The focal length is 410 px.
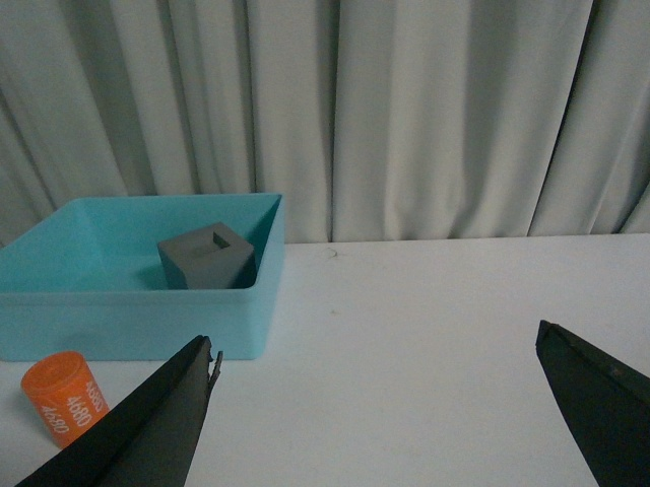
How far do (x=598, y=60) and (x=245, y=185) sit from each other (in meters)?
0.510

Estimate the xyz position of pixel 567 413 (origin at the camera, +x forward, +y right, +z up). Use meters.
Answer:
(0.090, 0.054, -0.037)

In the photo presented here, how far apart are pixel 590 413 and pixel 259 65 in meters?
0.520

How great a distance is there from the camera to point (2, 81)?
0.523 m

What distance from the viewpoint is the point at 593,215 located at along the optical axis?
0.655m

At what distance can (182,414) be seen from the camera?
0.083m

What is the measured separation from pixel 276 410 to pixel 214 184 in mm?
351

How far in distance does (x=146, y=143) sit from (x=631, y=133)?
0.697 metres

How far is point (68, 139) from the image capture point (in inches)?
22.22

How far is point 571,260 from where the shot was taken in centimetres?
60.9

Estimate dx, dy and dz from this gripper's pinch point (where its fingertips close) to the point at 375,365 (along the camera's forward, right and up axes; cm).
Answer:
(34.6, 4.7, -10.7)

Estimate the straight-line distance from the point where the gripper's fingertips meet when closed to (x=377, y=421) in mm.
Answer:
323

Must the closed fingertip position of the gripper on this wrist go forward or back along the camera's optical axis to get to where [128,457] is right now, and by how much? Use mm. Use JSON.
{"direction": "back", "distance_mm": 35}

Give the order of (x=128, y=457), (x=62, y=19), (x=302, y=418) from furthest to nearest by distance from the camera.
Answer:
1. (x=62, y=19)
2. (x=302, y=418)
3. (x=128, y=457)

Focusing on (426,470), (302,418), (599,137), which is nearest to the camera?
(426,470)

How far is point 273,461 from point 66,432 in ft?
0.600

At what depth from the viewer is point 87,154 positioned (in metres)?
0.580

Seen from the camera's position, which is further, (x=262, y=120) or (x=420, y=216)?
(x=420, y=216)

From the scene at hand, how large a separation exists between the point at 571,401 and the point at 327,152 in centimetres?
53.7

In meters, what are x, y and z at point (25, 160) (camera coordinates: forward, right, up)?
(0.591, -0.442, 0.129)

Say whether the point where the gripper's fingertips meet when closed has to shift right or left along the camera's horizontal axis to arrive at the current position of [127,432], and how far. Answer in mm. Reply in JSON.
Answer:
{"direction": "left", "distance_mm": 41}

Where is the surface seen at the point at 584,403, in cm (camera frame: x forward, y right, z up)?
(8.4, 5.4, -3.3)

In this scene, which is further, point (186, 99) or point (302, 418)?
point (186, 99)

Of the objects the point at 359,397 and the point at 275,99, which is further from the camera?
the point at 275,99

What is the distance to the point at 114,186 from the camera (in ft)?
2.006

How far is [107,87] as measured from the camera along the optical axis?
55.2 cm

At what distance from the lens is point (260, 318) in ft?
1.427
